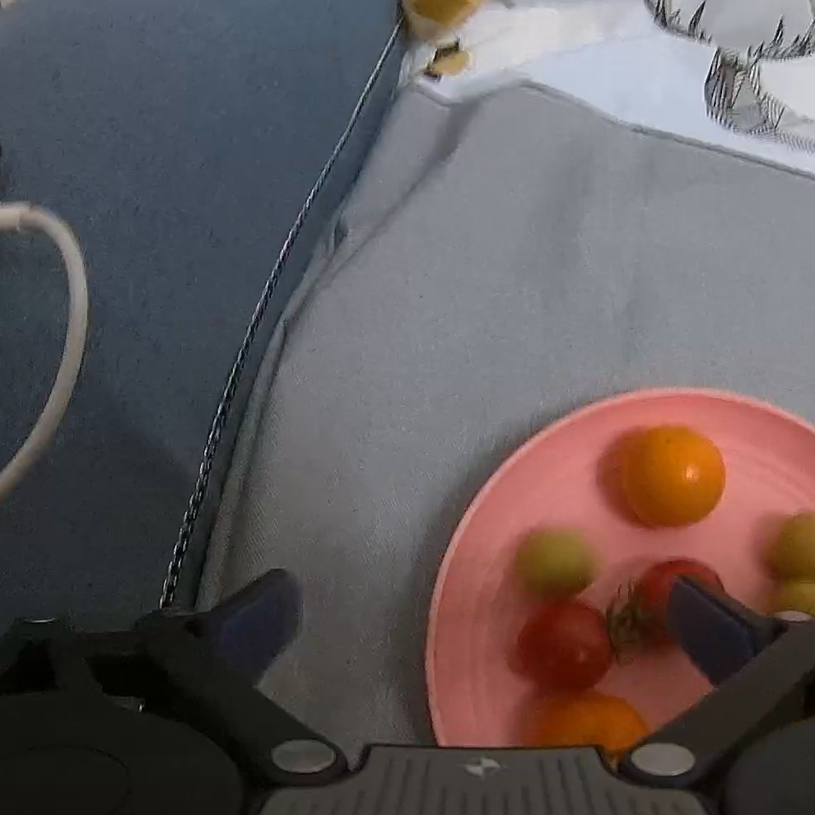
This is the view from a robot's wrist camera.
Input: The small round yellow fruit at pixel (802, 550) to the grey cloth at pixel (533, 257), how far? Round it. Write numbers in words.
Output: seven inches
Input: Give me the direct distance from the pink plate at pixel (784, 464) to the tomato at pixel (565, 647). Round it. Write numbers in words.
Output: five inches
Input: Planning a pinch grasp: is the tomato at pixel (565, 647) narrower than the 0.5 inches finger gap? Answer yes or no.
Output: no
